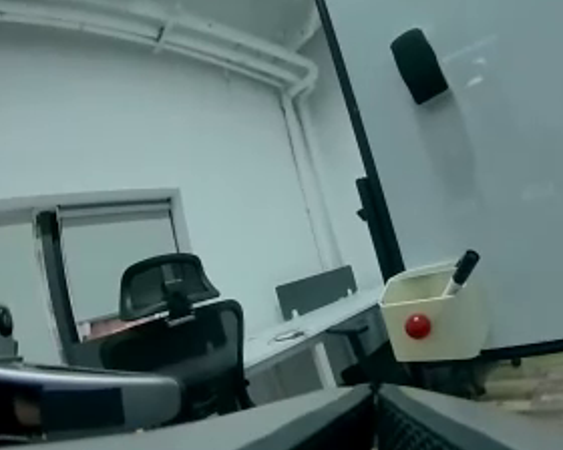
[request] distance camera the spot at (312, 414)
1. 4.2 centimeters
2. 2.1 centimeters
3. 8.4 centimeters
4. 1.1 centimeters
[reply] 3. 8.4 centimeters
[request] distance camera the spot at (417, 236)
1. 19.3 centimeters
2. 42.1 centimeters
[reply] 2. 42.1 centimeters
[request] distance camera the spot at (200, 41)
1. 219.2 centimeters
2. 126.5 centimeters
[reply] 1. 219.2 centimeters
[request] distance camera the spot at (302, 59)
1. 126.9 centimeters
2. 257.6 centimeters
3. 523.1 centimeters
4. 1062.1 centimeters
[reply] 2. 257.6 centimeters
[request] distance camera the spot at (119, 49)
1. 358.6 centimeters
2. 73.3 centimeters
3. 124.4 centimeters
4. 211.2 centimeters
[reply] 4. 211.2 centimeters
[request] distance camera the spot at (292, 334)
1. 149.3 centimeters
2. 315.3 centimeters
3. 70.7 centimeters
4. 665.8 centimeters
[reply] 1. 149.3 centimeters
